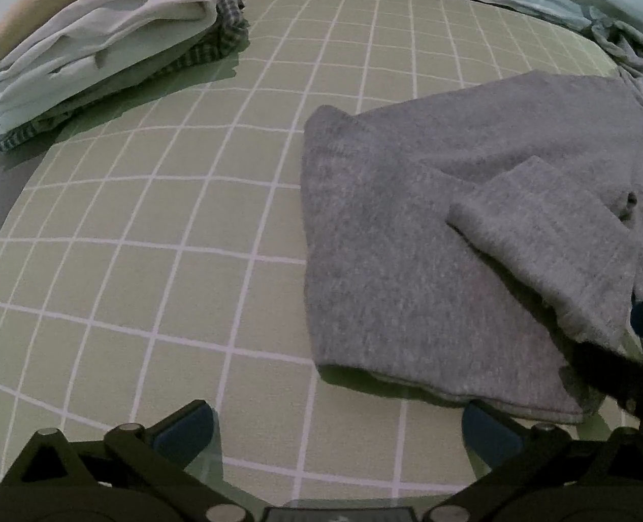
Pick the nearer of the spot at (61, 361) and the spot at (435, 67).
The spot at (61, 361).
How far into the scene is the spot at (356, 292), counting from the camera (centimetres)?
Around 14.6 centimeters.
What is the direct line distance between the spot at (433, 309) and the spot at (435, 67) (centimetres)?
Around 22.4 centimeters.
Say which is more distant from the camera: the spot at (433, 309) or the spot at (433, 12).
The spot at (433, 12).
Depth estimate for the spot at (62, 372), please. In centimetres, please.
Around 14.8 centimeters.
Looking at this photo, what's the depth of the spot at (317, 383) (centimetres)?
Around 14.5 centimeters.
